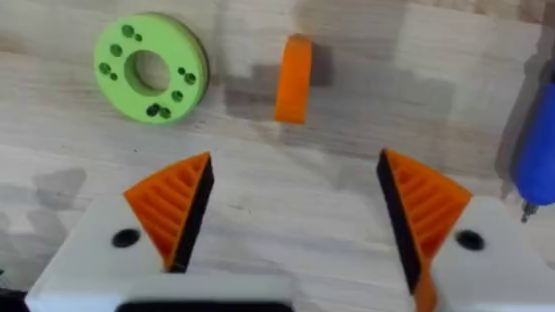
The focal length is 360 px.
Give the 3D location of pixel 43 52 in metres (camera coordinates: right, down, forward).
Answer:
(-0.201, -0.089, 0.315)

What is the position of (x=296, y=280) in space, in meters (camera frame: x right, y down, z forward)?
(0.021, 0.138, 0.408)

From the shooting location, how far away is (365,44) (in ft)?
0.95

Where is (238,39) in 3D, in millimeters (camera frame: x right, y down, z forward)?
(-32, -96, 297)

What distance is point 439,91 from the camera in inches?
11.90

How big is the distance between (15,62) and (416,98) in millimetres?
349

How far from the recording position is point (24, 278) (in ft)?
1.44

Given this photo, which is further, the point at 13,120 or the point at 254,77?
the point at 13,120

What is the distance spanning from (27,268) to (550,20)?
1.883ft

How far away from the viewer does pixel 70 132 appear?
13.68 inches

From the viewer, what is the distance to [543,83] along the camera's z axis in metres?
0.29

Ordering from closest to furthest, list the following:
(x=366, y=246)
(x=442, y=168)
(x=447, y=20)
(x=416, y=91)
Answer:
(x=447, y=20) → (x=416, y=91) → (x=442, y=168) → (x=366, y=246)

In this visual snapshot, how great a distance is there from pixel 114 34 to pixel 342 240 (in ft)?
0.93

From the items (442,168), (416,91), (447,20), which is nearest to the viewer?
(447,20)

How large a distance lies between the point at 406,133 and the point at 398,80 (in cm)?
4.9

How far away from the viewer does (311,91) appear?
31.1 centimetres

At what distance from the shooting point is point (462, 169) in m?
0.33

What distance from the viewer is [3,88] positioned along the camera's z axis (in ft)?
1.09

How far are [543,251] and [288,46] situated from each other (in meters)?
0.33

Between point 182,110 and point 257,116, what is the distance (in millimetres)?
64

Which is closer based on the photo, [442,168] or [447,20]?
[447,20]

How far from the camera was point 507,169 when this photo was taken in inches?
12.95

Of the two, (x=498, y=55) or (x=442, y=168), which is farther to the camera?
(x=442, y=168)
